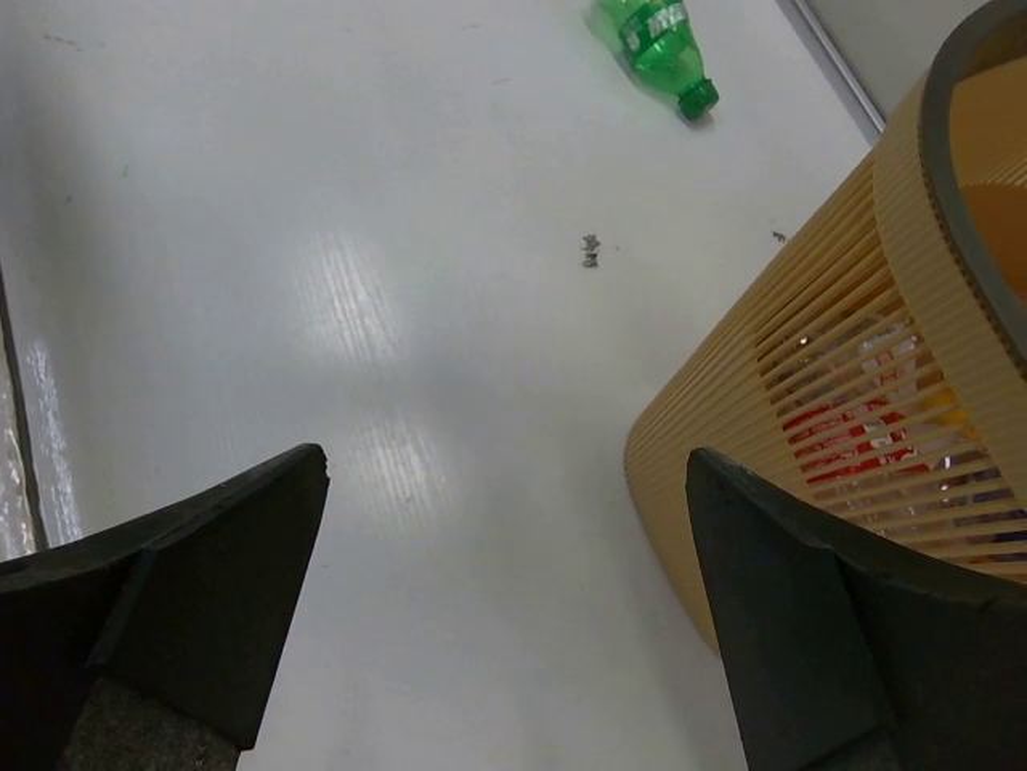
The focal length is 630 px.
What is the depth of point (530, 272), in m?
0.469
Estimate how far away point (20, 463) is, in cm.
35.9
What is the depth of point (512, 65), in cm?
53.6
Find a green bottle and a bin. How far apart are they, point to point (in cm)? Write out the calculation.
Green bottle: pixel (653, 31), depth: about 51.7 cm
Bin: pixel (860, 378), depth: about 18.9 cm
Gap in the image plane: about 28.8 cm
Depth gap = 51.7 - 18.9 = 32.8 cm
Total distance = sqrt(gap in the image plane^2 + depth gap^2) = sqrt(28.8^2 + 32.8^2) = 43.6 cm
